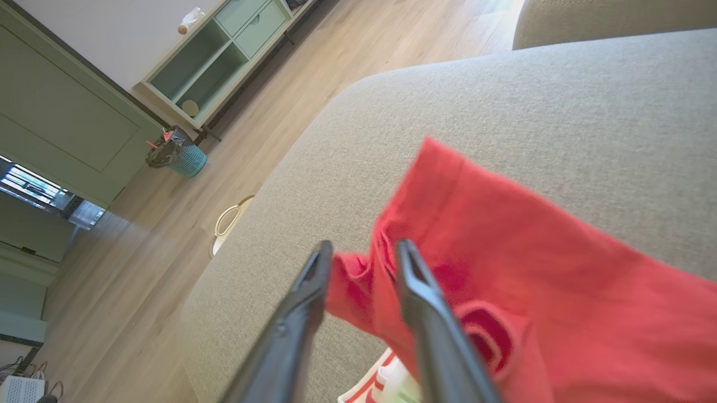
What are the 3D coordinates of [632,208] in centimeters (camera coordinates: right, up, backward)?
(14.0, 0.8, -13.7)

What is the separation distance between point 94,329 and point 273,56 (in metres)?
2.22

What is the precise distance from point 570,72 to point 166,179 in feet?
8.05

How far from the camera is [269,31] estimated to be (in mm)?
1807

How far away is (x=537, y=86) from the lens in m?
0.22

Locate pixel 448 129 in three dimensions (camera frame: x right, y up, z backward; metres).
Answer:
(0.079, 0.083, -0.242)

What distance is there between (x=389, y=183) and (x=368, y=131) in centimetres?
10.0

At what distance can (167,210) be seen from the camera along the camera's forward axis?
67.49 inches

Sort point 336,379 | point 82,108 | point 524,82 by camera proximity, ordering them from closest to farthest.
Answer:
point 336,379, point 524,82, point 82,108

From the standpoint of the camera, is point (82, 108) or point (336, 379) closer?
point (336, 379)

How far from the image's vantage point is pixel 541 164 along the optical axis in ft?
0.58

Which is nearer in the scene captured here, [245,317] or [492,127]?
[492,127]

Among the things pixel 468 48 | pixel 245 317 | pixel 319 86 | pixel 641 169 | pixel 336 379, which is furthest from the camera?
pixel 319 86

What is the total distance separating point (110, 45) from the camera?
168.1cm

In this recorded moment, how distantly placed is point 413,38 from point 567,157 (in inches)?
50.44

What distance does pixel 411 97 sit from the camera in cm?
30.5

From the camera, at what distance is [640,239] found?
129mm

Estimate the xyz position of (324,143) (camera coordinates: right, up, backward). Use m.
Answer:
(-0.045, 0.105, -0.359)

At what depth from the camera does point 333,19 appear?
188.9cm

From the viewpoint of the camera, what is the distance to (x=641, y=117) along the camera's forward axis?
16.0 centimetres

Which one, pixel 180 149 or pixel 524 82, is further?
pixel 180 149

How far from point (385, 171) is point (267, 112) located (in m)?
1.63

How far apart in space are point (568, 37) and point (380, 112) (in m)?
0.29
